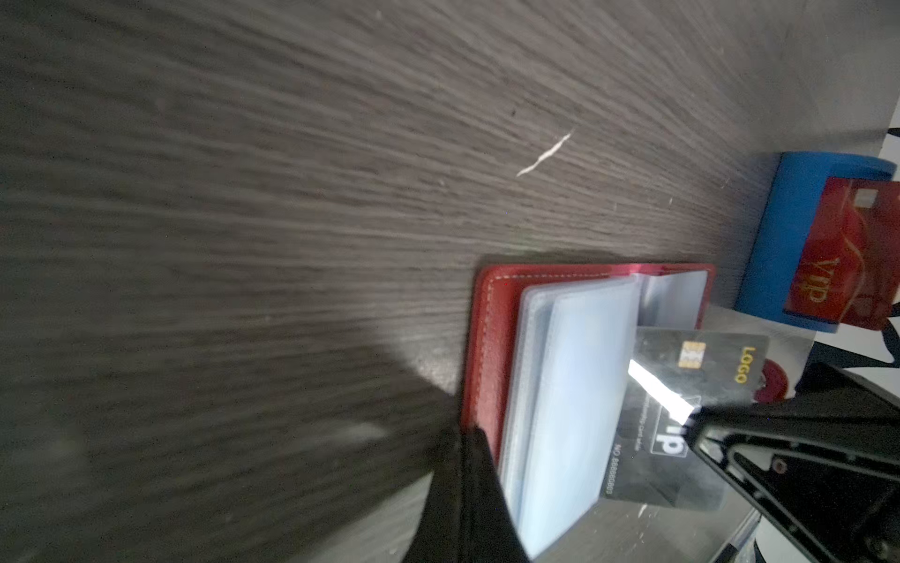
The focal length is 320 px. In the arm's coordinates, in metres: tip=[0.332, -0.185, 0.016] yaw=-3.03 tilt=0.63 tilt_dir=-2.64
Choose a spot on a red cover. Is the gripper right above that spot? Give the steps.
Red cover: at (486, 341)
Where the gripper would land: (453, 451)
Offset right in the image ≈ 0.008 m
Offset up in the image ≈ 0.034 m
Image right, in the arm's axes = (cos(yaw), sin(yaw)) = (cos(-3.03), sin(-3.03)) = (-0.994, -0.111)
Image up, in the arm's axes = (-sin(yaw), cos(yaw)) = (0.111, -0.994)
Move = offset right * image right + offset up * image up = 0.008 * (-0.994, -0.111) + 0.034 * (0.111, -0.994) = (-0.004, -0.035) m
New position = tip + move = (0.332, -0.185) + (-0.004, -0.035) = (0.328, -0.220) m
Distance to move = sqrt((-0.004)^2 + (-0.035)^2) = 0.035 m
Lined up (within 0.02 m)? 0.035 >= 0.02, so no
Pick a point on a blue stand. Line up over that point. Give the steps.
Blue stand: at (779, 244)
Where the gripper would land: (453, 451)
Offset right in the image ≈ 0.246 m
Offset up in the image ≈ 0.040 m
Image right, in the arm's axes = (cos(yaw), sin(yaw)) = (cos(-3.03), sin(-3.03)) = (-0.994, -0.111)
Image up, in the arm's axes = (-sin(yaw), cos(yaw)) = (0.111, -0.994)
Move = offset right * image right + offset up * image up = 0.246 * (-0.994, -0.111) + 0.040 * (0.111, -0.994) = (-0.240, -0.067) m
New position = tip + move = (0.332, -0.185) + (-0.240, -0.067) = (0.092, -0.252) m
Distance to move = sqrt((-0.240)^2 + (-0.067)^2) = 0.249 m
Already lined up (within 0.02 m)? 0.249 >= 0.02, so no
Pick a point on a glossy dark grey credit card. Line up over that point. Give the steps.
Glossy dark grey credit card: at (692, 376)
Where the gripper would land: (453, 451)
Offset right in the image ≈ 0.094 m
Offset up in the image ≈ 0.006 m
Image right, in the arm's axes = (cos(yaw), sin(yaw)) = (cos(-3.03), sin(-3.03)) = (-0.994, -0.111)
Image up, in the arm's axes = (-sin(yaw), cos(yaw)) = (0.111, -0.994)
Move = offset right * image right + offset up * image up = 0.094 * (-0.994, -0.111) + 0.006 * (0.111, -0.994) = (-0.093, -0.016) m
New position = tip + move = (0.332, -0.185) + (-0.093, -0.016) = (0.239, -0.201) m
Distance to move = sqrt((-0.093)^2 + (-0.016)^2) = 0.094 m
Already lined up (within 0.02 m)? 0.094 >= 0.02, so no
